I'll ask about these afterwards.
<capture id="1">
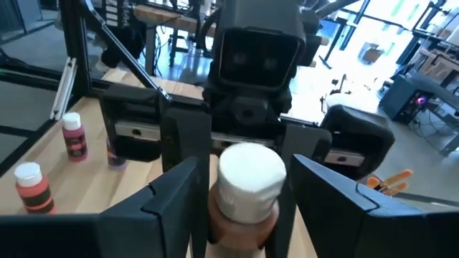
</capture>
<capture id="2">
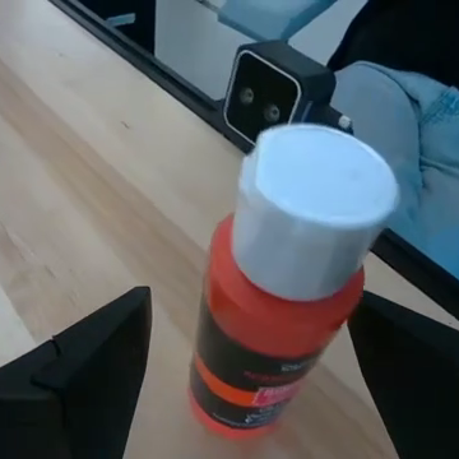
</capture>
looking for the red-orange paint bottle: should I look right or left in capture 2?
Right
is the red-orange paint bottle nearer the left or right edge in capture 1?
Left
